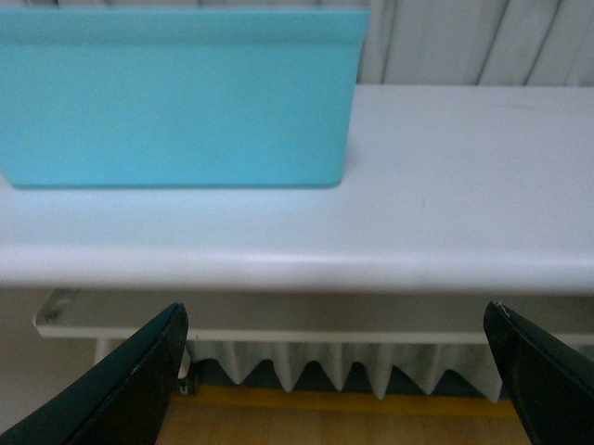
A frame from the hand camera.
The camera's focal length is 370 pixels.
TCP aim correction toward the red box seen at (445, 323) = Red box not visible.
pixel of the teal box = (175, 97)
